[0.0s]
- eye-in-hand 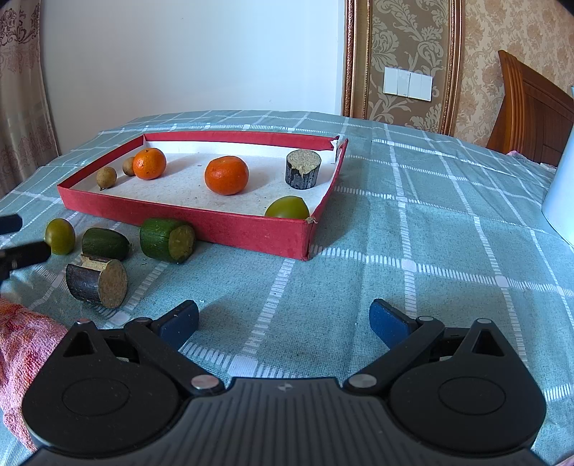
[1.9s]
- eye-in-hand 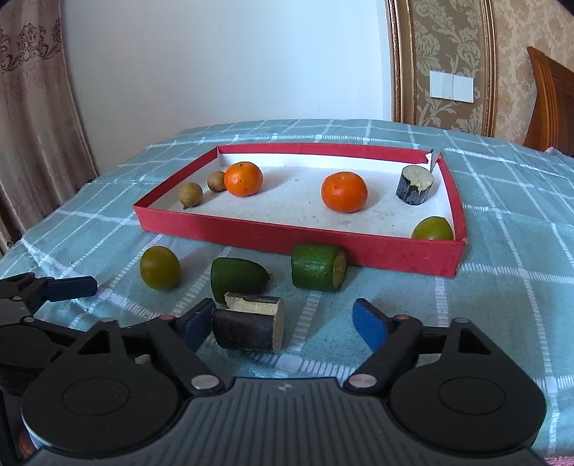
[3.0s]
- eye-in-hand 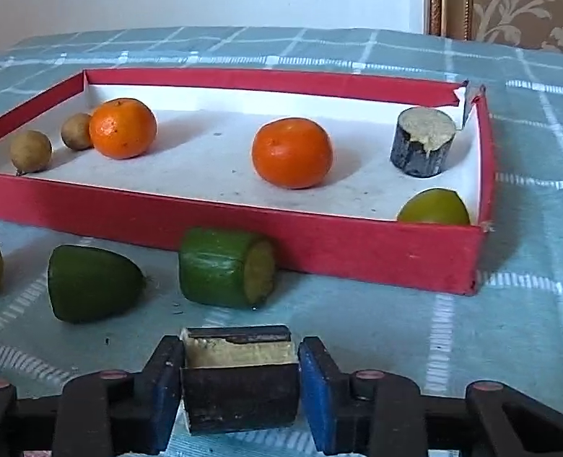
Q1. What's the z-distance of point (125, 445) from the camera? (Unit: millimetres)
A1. 88 millimetres

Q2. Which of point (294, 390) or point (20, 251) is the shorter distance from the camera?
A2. point (294, 390)

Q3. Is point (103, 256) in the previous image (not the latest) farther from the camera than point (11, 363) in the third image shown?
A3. yes

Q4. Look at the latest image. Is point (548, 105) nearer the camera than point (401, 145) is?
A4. no

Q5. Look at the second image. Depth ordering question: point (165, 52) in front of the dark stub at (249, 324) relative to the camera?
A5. no

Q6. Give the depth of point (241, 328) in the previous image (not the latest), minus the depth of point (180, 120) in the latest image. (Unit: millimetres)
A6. -265 millimetres

